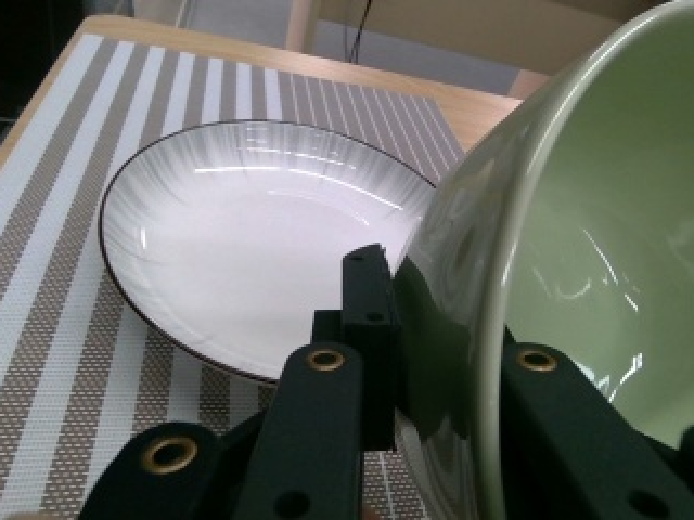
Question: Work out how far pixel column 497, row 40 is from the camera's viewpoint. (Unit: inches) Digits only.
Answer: 62.3

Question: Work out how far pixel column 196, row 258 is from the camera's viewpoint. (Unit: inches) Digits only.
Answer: 8.9

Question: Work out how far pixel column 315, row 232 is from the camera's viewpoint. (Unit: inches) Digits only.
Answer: 10.4

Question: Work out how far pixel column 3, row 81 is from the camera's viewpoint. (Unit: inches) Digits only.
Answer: 50.8

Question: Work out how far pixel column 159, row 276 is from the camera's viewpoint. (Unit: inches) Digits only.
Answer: 8.2

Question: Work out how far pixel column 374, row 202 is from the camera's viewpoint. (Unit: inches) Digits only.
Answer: 11.3

